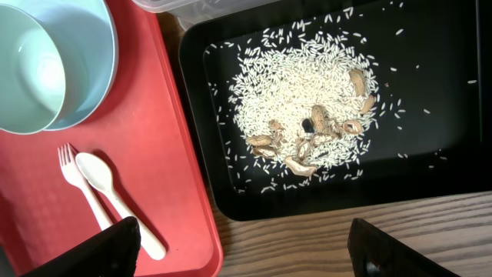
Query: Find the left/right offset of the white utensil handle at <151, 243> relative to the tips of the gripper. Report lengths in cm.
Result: Left 11.3 centimeters
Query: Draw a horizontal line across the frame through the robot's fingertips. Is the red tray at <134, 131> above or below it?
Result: Above
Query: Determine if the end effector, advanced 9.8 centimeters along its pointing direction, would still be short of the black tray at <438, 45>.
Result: Yes
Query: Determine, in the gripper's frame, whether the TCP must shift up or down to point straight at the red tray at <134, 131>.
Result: Down
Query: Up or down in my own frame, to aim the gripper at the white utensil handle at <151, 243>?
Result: Down
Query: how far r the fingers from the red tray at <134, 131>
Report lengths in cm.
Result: Approx. 22.8 centimeters
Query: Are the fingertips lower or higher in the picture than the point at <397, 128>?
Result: Lower
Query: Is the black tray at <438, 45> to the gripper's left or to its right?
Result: Right
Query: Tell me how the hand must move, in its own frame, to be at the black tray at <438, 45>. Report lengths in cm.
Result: Right 17.3 centimeters; up 5.5 centimeters; forward 16.5 centimeters
